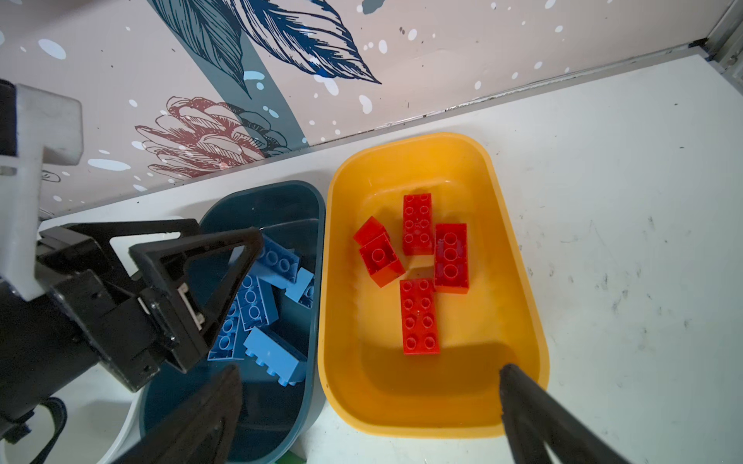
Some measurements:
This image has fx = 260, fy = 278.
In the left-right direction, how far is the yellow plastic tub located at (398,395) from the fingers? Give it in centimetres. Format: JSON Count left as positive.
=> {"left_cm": -2.7}
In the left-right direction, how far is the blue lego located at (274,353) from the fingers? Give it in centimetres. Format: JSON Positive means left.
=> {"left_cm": 8.9}
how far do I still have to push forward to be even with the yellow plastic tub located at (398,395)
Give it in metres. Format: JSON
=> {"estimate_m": 0.083}
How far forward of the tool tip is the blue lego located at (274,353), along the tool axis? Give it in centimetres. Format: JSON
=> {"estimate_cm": 11.1}
